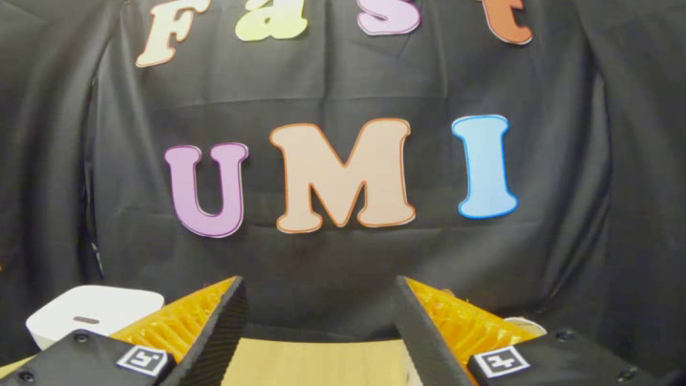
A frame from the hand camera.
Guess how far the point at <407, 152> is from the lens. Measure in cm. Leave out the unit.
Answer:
79.0
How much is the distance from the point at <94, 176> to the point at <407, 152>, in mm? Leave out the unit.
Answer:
973
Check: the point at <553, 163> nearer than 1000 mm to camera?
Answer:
Yes
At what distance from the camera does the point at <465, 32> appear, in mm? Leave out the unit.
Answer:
790
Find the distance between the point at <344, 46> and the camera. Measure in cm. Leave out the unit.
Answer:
79.9
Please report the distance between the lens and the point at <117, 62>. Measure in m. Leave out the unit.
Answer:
0.751
